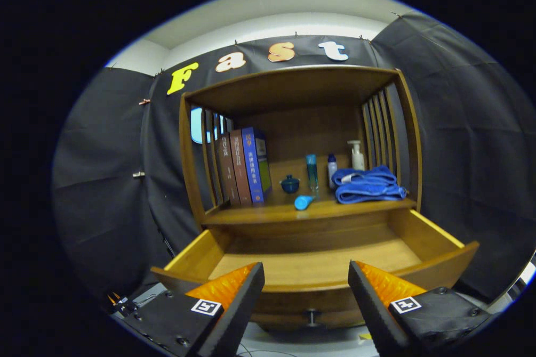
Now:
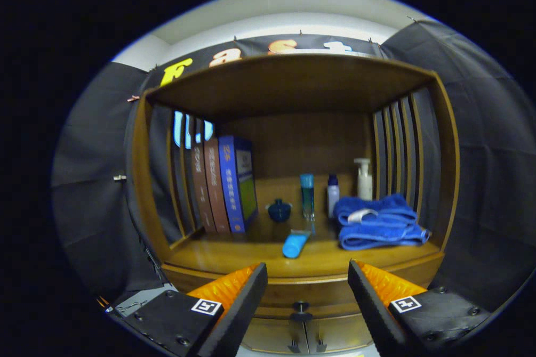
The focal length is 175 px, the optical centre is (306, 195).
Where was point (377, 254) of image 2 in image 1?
[365, 206]
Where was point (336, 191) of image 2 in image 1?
[334, 166]
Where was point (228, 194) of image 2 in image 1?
[250, 171]
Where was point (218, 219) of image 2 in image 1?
[241, 192]
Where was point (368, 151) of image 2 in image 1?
[360, 135]
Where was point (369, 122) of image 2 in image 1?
[359, 112]
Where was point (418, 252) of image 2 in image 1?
[399, 204]
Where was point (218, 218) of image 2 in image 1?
[241, 192]
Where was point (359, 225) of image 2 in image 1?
[349, 184]
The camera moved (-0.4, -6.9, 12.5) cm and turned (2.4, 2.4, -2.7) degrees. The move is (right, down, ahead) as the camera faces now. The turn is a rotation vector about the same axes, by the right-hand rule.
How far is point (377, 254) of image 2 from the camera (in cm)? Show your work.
Match in image 1: (365, 206)
Lens distortion: too large to triangulate
Estimated depth ≈ 27.1 cm
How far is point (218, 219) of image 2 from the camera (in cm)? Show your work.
Match in image 1: (241, 192)
Lens distortion: too large to triangulate
Estimated depth ≈ 39.9 cm
